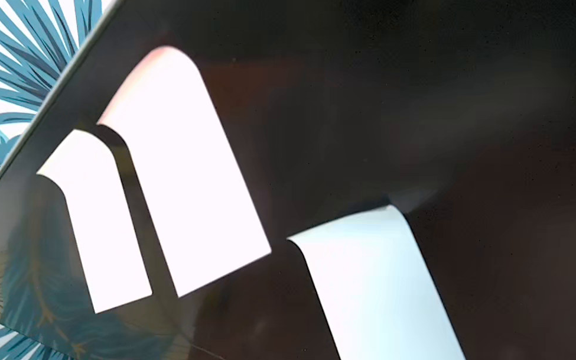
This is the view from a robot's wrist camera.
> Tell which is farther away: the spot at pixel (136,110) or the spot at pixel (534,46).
the spot at pixel (136,110)
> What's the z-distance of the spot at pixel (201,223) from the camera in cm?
13.2 centimeters
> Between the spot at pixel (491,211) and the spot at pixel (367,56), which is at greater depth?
the spot at pixel (491,211)
